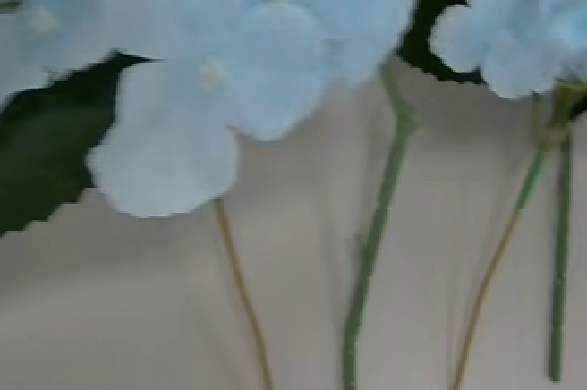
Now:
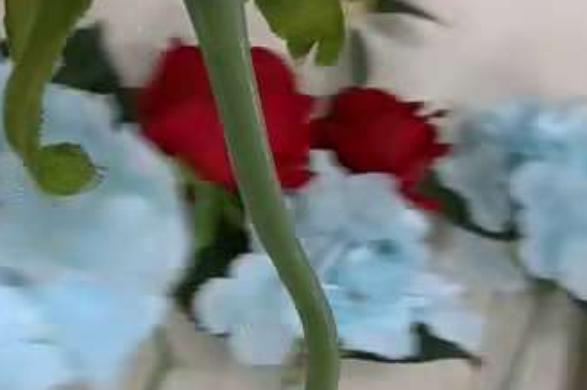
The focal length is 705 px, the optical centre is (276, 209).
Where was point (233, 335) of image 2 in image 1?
[485, 69]
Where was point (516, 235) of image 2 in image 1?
out of view
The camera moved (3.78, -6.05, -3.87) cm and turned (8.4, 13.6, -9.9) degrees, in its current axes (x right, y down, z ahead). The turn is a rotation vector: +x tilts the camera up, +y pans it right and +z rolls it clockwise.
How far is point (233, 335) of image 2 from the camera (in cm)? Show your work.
Match in image 1: (485, 69)
Lens distortion: small
Corrected for the turn = (485, 69) rotated by (-8.4, -13.6, 9.9) degrees = (322, 199)
Shift in y = 199 − 335 = -136 px
Pixels from centre = 199 − 209 = -10 px
Depth = (focal length × move down − pixels from centre × move ahead) / shift = (705 × (-6.05) − (-10) × (-3.87)) / (-136) = (-4265.25 − 38.7) / (-136) = -4303.95 / (-136) = 31.6 cm
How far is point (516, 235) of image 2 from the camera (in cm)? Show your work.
Match in image 1: out of view, so can't triangulate
Depth ≈ 44.6 cm
